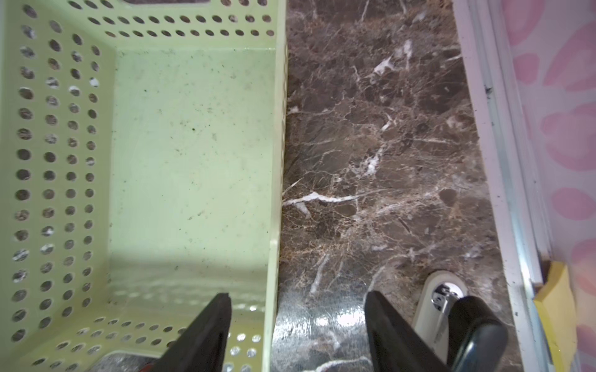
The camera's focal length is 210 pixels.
### Give me the direct distance from point [221, 24] to point [237, 296]. I need it in millimetres.
249 millimetres

### depth check: point [453, 122] vs point [534, 133], which is farther
Point [534, 133]

### If I'm looking through this camera, how far away is point [221, 24] (millimetres)?
188 millimetres

### What's the range from the camera to point [136, 27] (millimetres)?
197 millimetres

### What distance is point [494, 116] from the camera at (millimetres)?
212 millimetres

### If I'm looking through this camera, how far away is point [237, 296] (millimetres)?
224 millimetres

### In three-dimensional space, how far apart are point [483, 193] and point [494, 116] (millimetres)?
76 millimetres

